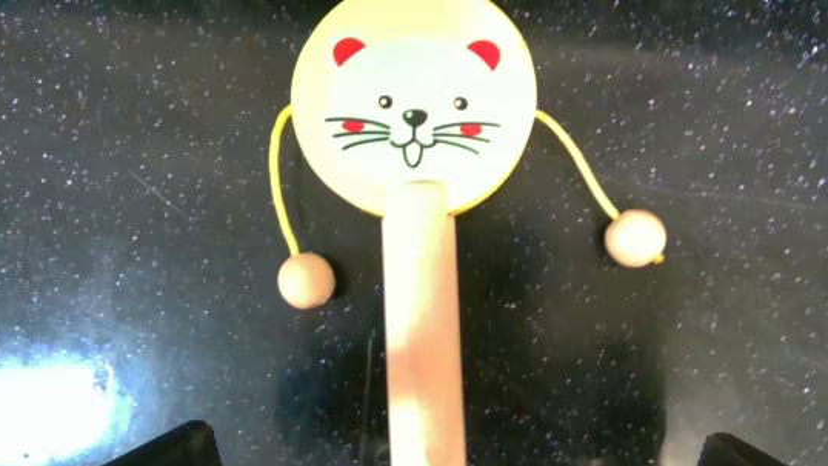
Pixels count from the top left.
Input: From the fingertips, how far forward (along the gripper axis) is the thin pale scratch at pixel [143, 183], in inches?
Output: Around 1.3 inches
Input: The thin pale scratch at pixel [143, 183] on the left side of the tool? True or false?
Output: True
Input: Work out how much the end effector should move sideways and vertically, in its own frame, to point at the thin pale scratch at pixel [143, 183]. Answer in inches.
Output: 2.7 inches left; 1.6 inches up
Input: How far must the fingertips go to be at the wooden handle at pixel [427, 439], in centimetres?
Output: Around 1.0 centimetres
